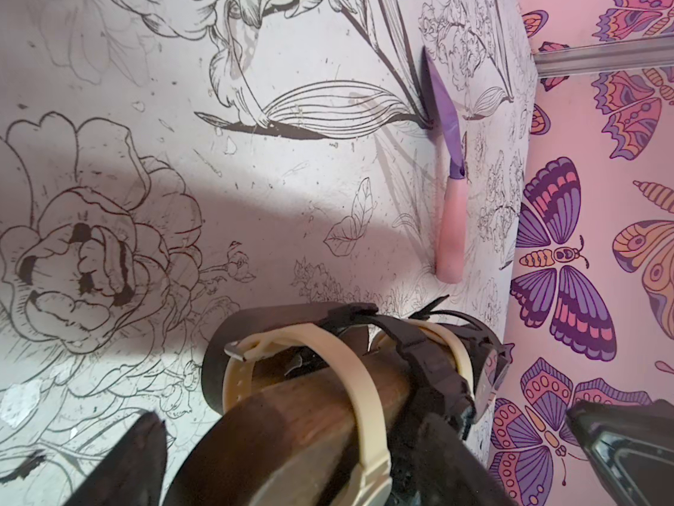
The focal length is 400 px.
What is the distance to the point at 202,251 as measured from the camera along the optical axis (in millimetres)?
178

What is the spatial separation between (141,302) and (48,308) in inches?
1.35

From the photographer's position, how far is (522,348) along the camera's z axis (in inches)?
31.07

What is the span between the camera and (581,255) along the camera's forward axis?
0.755 metres

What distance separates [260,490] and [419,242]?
33.0 cm

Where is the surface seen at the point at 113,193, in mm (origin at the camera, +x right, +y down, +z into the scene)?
(-83, -21, 139)

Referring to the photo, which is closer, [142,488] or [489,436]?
[142,488]

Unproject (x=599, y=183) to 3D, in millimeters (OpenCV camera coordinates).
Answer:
(456, -119, 753)

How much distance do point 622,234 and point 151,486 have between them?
2.729 feet

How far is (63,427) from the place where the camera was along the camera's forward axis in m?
0.138

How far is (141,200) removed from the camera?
0.490 ft

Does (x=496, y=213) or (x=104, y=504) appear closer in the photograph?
(x=104, y=504)

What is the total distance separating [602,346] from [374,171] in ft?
2.030

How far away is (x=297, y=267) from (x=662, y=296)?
2.292ft

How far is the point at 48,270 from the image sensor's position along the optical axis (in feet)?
0.411

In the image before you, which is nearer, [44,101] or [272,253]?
[44,101]

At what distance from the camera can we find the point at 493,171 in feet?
1.942

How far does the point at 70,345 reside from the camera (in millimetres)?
136

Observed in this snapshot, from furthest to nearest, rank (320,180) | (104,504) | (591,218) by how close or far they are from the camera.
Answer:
(591,218), (320,180), (104,504)

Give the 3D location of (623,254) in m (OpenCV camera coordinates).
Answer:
(0.469, -0.004, 0.726)

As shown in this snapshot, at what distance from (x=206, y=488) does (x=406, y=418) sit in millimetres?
88

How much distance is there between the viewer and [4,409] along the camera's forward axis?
0.122 m

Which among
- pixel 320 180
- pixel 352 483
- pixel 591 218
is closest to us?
pixel 352 483
